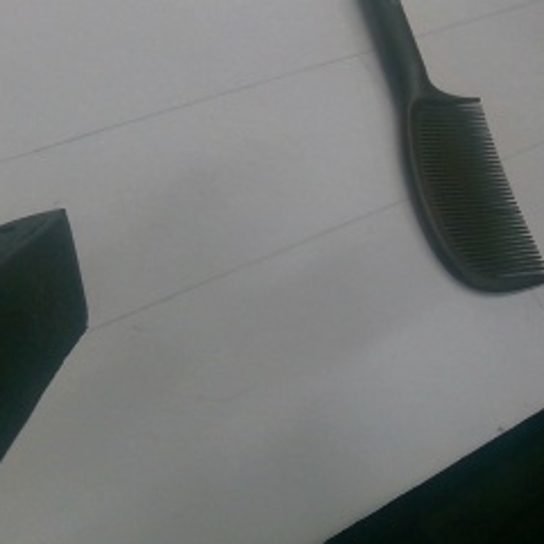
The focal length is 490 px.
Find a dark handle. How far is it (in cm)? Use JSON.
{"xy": [388, 26], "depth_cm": 27.4}
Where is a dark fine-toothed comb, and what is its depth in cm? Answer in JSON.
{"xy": [470, 214], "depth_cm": 23.4}
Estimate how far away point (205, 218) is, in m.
0.220
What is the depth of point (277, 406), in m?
0.188
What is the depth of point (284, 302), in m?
0.206
